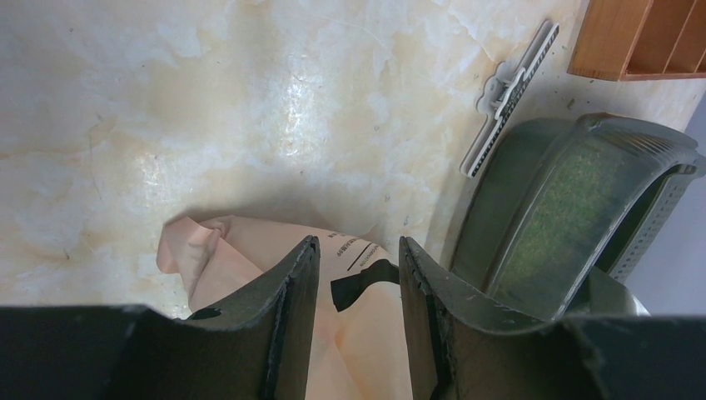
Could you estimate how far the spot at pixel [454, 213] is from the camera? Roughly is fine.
Estimated at 36 centimetres.

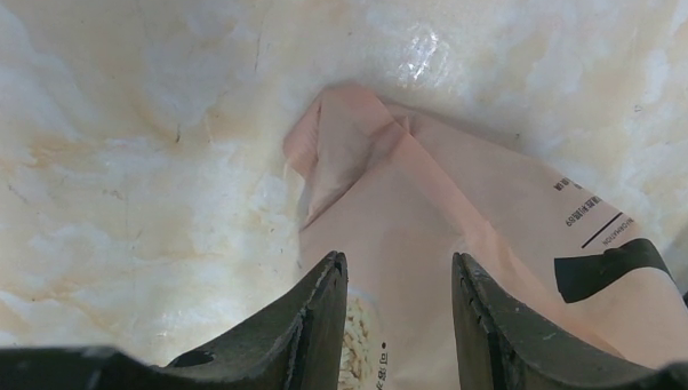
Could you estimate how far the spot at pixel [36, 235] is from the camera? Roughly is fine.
Estimated at 19 centimetres.

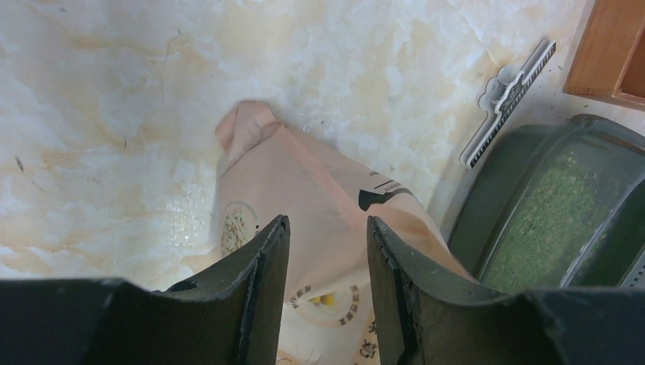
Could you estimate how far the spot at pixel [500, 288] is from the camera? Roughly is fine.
Estimated at 30 centimetres.

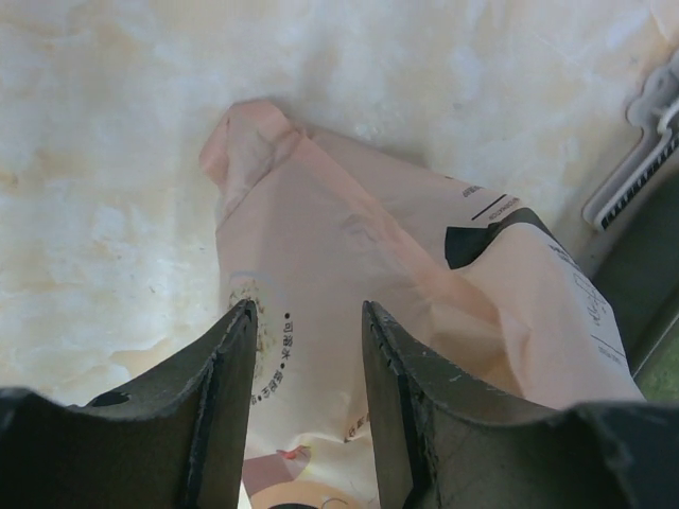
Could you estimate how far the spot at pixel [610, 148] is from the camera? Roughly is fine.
Estimated at 26 centimetres.

